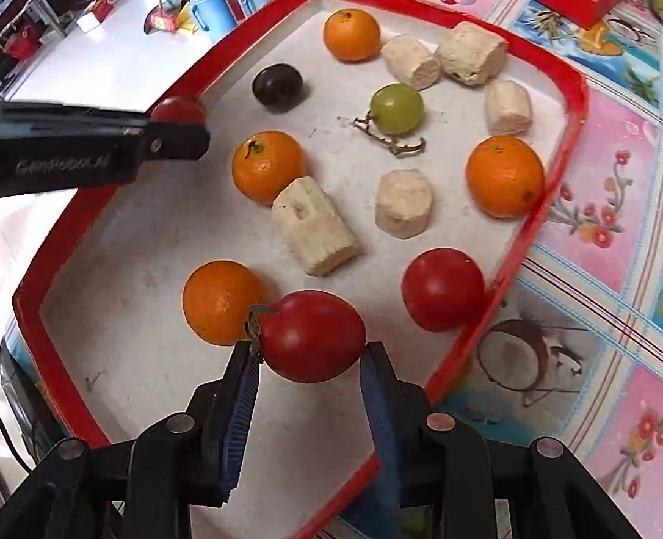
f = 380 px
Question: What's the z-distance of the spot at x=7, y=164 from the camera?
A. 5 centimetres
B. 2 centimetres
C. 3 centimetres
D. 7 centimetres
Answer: D

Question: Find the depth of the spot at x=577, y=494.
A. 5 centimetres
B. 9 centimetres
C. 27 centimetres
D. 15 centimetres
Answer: A

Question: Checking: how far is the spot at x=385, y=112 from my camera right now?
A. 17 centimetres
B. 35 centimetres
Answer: A

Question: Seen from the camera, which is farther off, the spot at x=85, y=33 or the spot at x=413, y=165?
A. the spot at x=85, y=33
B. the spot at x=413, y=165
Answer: A

